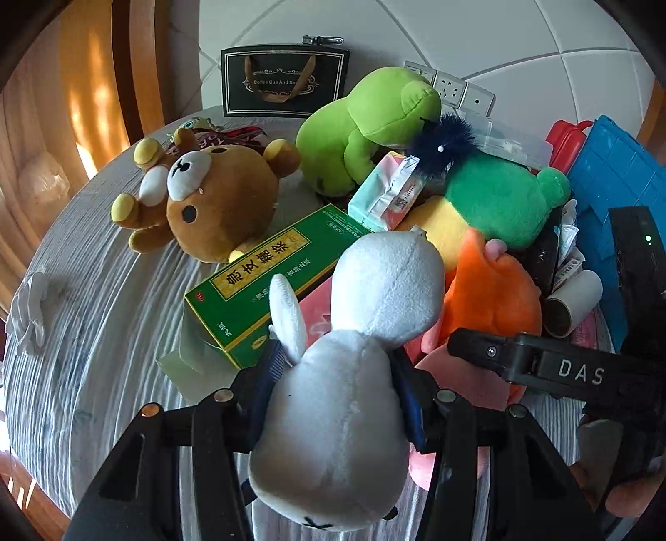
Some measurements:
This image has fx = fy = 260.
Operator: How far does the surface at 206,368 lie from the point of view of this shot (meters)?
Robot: 0.176 m
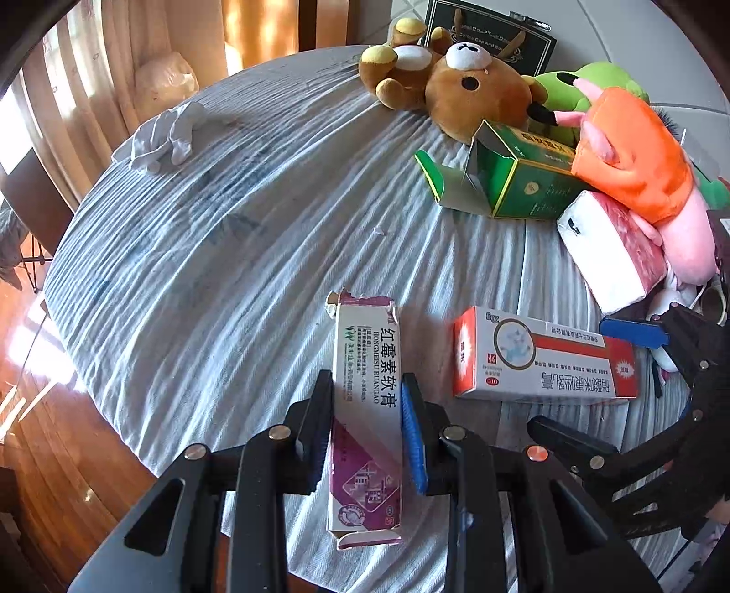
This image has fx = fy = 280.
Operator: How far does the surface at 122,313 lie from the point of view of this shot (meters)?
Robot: 0.133 m
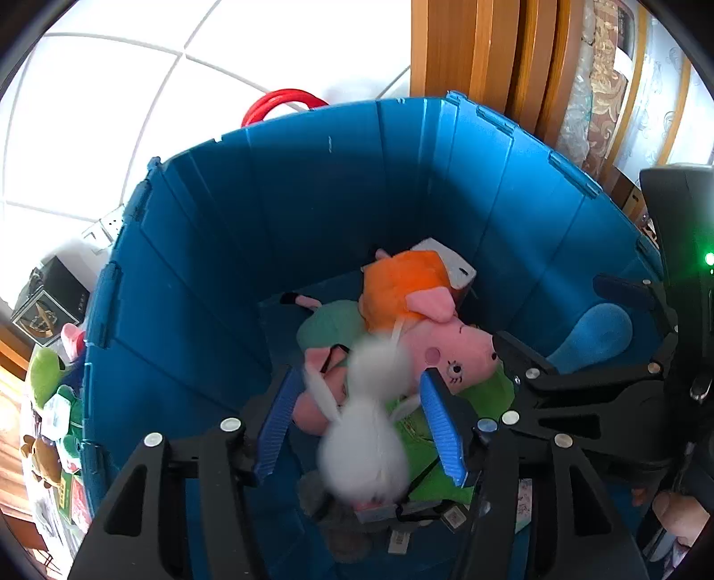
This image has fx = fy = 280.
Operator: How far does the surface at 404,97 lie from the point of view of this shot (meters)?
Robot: 0.272 m
